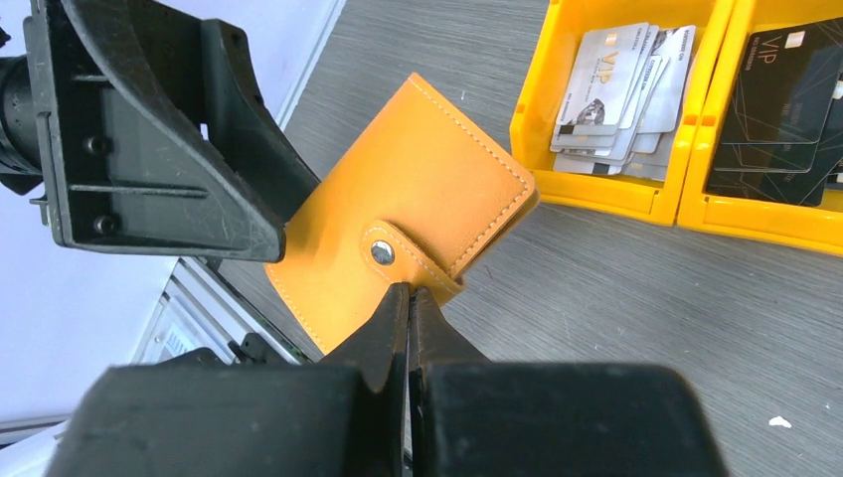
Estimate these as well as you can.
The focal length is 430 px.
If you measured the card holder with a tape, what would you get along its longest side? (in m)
0.100 metres.
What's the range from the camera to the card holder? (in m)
0.148 metres.
